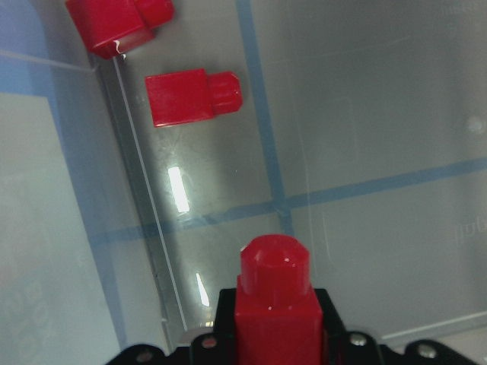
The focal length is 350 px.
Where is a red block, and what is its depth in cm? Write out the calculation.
Location: (192, 95)
Endpoints: (149, 102), (240, 88)
Size in pixels = √((240 - 149)² + (102 - 88)²) = 92 px
Physical size ≈ 5.8 cm
Distance = focal length · physical size / size in pixels = 350 · 5.8 / 92 = 22.1 cm
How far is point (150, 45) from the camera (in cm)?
24.4
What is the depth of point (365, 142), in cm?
26.5
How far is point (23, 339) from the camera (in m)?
0.136
